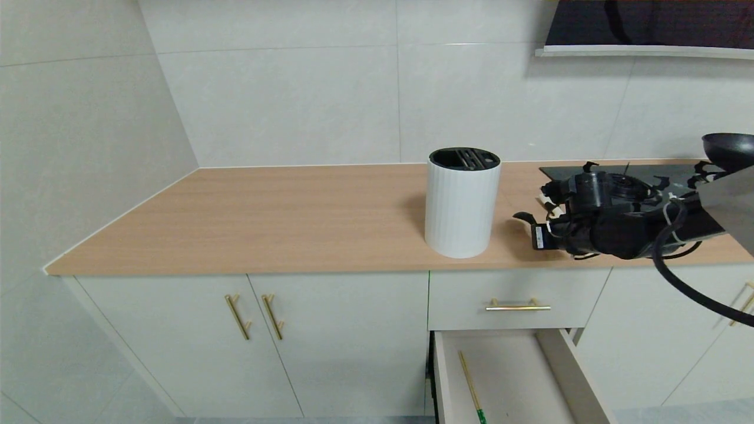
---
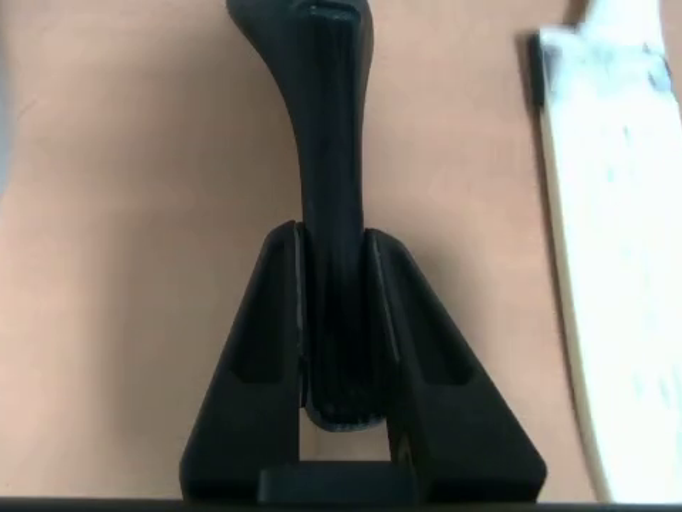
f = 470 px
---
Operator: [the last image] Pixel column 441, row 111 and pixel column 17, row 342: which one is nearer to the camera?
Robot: pixel column 17, row 342
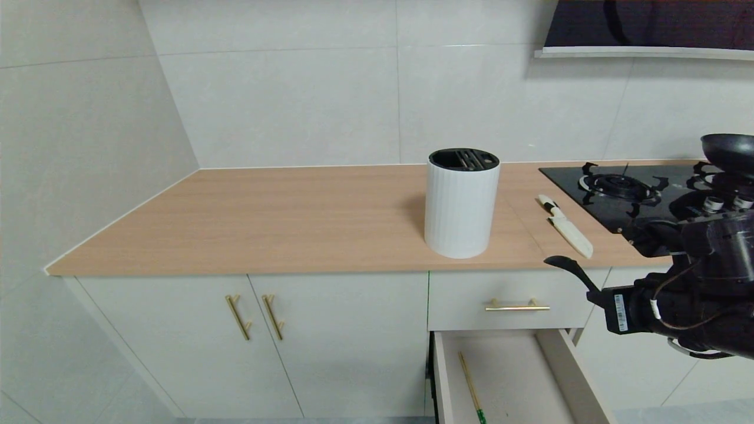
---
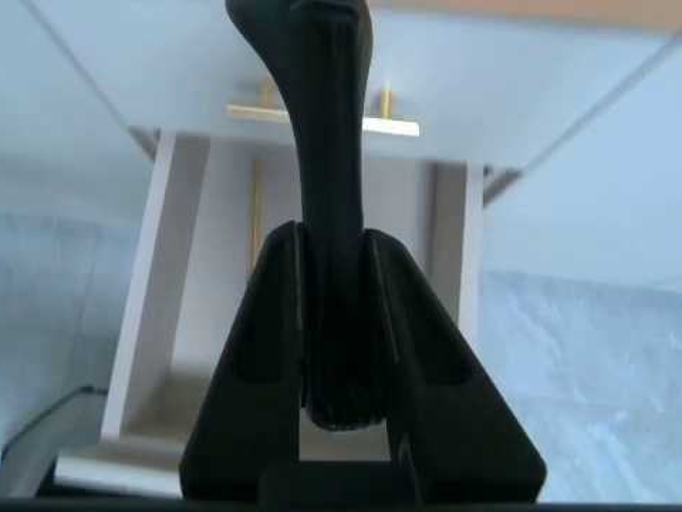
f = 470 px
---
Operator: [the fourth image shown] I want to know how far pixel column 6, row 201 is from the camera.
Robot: 0.779 m
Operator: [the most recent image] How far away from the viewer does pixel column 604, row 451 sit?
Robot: 0.974 m
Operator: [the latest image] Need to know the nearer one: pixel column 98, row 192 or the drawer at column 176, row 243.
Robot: the drawer at column 176, row 243
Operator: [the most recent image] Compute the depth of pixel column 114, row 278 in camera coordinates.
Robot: 0.992 m
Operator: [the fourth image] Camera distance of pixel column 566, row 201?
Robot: 0.587 m
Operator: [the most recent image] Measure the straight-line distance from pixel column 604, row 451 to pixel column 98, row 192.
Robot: 1.062 m
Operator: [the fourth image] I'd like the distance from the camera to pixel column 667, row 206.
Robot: 0.586 m
